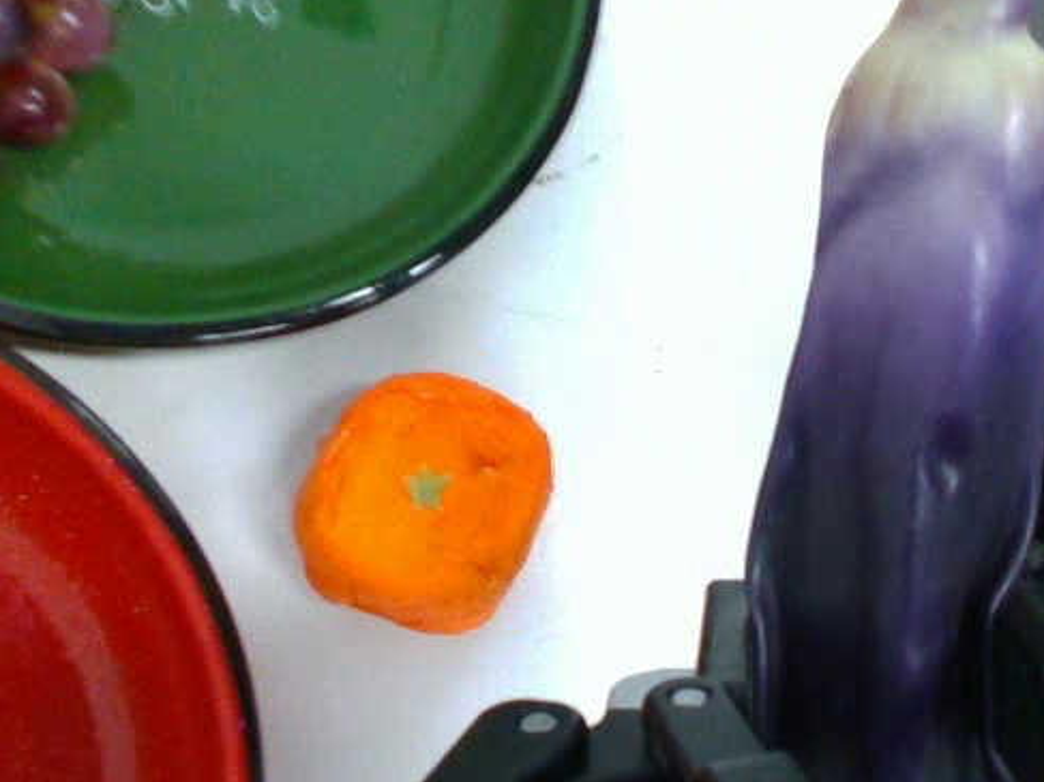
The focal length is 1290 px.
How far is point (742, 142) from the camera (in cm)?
37.7
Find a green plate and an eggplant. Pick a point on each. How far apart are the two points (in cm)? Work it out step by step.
Green plate: pixel (286, 148), depth ≈ 33.5 cm
Eggplant: pixel (895, 513), depth ≈ 16.2 cm
Difference across the image ≈ 15.4 cm
Depth difference = 33.5 − 16.2 = 17.3 cm
Distance = √(difference across the image² + depth difference²) = √(15.4² + 17.3²) = 23.2 cm
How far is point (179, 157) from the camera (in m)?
0.330
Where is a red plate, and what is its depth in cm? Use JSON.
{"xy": [108, 708], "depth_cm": 30.2}
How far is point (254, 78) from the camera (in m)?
0.338
